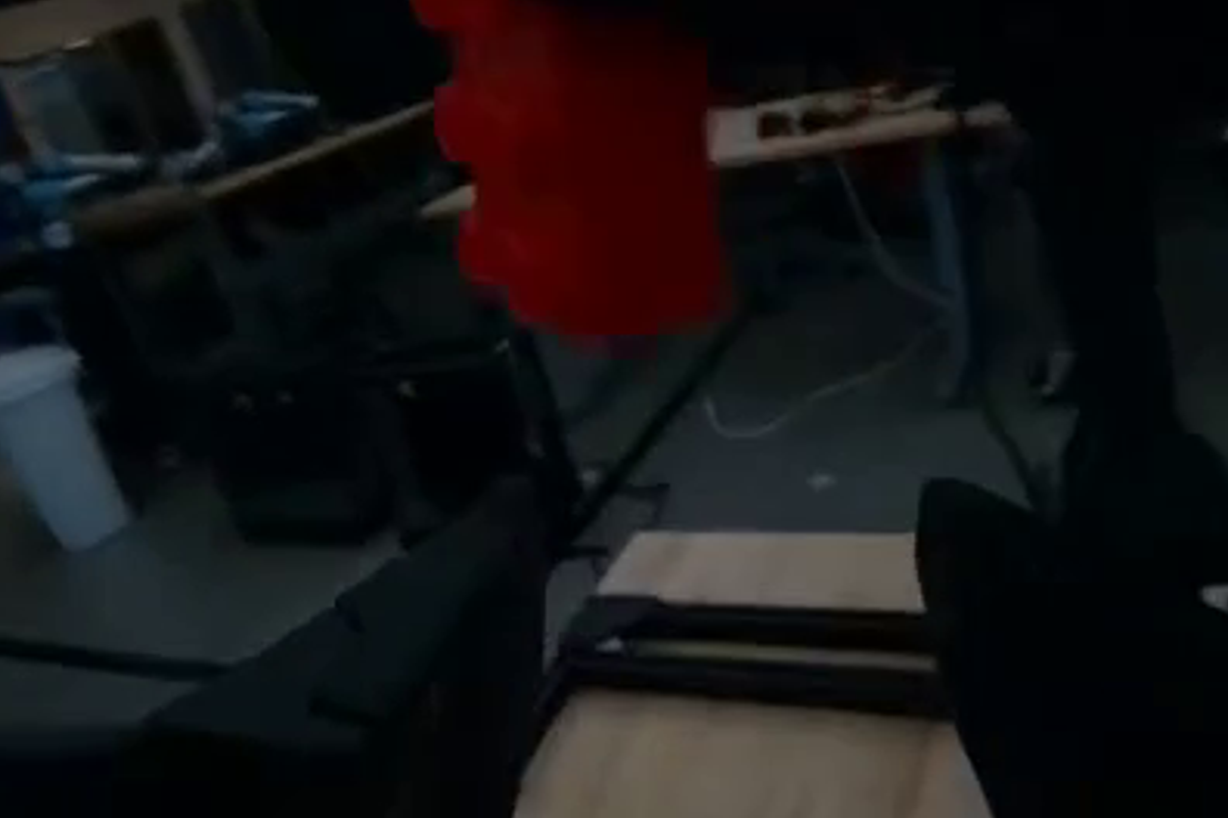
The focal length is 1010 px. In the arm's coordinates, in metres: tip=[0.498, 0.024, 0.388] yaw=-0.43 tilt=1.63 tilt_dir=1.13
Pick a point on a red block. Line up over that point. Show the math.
Red block: pixel (565, 100)
Spot straight below the gripper: below the picture
Gap right in the picture ≈ -0.011 m
Gap up in the picture ≈ 0.016 m
Picture right, in the arm's axes = (cos(yaw), sin(yaw)) = (cos(-0.43), sin(-0.43)) = (0.909, -0.417)
Picture up, in the arm's axes = (-sin(yaw), cos(yaw)) = (0.417, 0.909)
Move = gap right * picture right + gap up * picture up = -0.011 * (0.909, -0.417) + 0.016 * (0.417, 0.909) = (-0.003, 0.019) m
Goal = tip + move = (0.498, 0.024) + (-0.003, 0.019) = (0.495, 0.043) m
Length of the move = sqrt((-0.003)^2 + 0.019^2) = 0.019 m
Already lined up (within 0.02 m)? 0.019 < 0.02, so yes
